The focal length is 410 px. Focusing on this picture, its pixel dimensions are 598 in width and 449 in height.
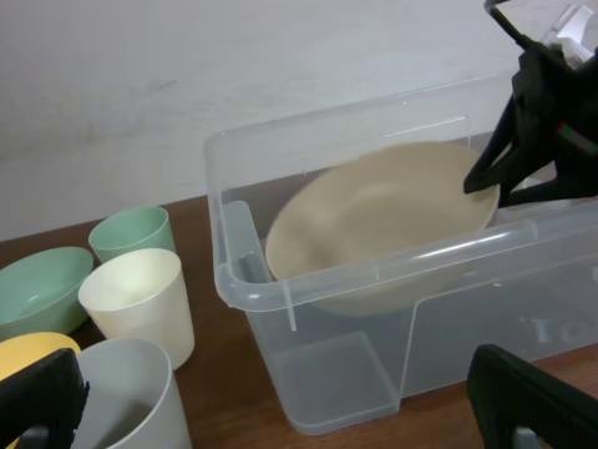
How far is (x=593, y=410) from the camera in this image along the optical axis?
6.5cm

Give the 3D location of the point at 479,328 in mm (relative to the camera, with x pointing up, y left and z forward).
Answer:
(-61, -105, 241)

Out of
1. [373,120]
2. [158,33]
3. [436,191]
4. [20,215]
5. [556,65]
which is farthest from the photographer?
[20,215]

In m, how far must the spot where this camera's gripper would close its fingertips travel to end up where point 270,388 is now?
0.23

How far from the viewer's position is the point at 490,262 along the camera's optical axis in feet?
0.68

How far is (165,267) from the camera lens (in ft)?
1.08

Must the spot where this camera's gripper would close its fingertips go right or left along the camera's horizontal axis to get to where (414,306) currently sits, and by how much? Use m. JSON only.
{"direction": "right", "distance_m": 0.065}

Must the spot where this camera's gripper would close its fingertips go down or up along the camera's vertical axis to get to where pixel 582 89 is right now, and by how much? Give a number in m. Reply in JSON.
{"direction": "up", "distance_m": 0.115}

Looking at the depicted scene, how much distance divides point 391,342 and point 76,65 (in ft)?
1.71

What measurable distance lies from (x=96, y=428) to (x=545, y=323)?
11.28 inches

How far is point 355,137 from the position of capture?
0.43 meters

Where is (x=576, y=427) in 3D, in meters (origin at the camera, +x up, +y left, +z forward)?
(-0.032, -0.043, 0.065)

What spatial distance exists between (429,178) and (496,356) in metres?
0.29

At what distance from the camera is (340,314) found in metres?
0.20

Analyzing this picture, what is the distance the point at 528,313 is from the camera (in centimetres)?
24.7

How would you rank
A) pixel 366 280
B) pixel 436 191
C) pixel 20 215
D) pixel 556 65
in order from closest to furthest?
1. pixel 366 280
2. pixel 556 65
3. pixel 436 191
4. pixel 20 215

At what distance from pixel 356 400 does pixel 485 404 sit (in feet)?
0.57

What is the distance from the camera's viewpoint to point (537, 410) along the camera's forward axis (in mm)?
74

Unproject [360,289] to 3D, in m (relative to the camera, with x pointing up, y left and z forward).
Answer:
(-0.031, -0.029, 0.191)

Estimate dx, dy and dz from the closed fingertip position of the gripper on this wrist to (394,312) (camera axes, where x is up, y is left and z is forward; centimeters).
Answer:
(-1.2, -5.5, 11.7)

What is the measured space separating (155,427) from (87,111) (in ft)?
1.57

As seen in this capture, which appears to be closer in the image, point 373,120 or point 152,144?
point 373,120

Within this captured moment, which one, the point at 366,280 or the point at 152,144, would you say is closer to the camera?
the point at 366,280

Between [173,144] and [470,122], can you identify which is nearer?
[470,122]

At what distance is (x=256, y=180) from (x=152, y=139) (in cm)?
24.3

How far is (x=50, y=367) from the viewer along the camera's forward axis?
81 millimetres

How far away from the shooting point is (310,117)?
40.5 cm
